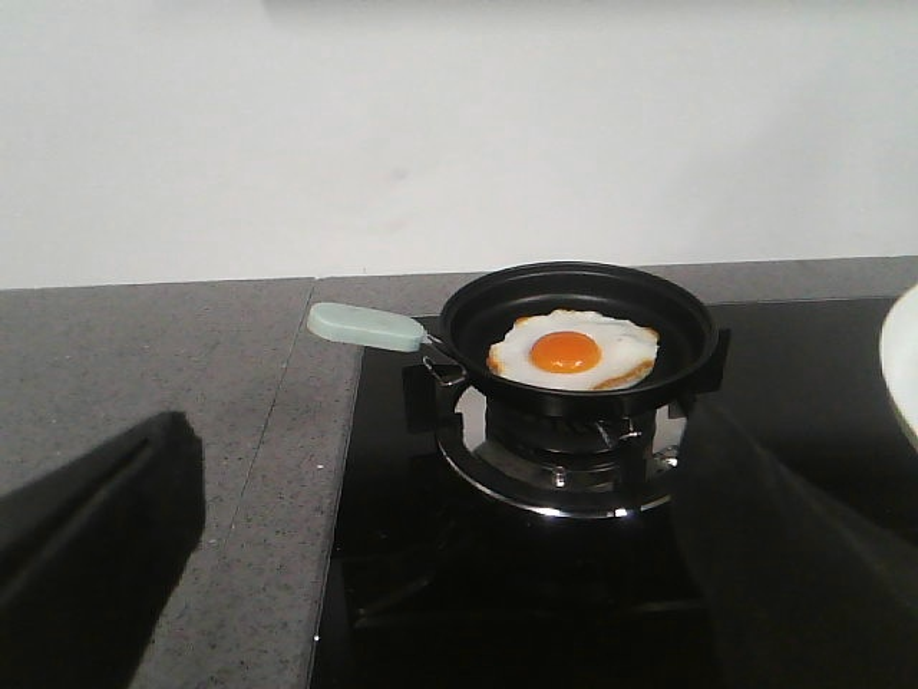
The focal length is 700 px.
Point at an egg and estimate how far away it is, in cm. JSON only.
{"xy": [560, 350], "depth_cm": 42.1}
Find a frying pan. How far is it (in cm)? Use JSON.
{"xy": [479, 315], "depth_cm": 48.1}
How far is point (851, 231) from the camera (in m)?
0.72
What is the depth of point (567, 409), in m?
0.37
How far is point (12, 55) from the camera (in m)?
0.60
